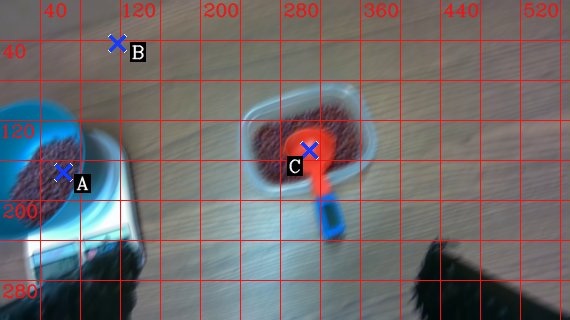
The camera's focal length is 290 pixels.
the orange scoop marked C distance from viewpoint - 383 mm.
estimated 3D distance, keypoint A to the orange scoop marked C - 333 mm.
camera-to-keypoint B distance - 495 mm.
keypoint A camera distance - 384 mm.
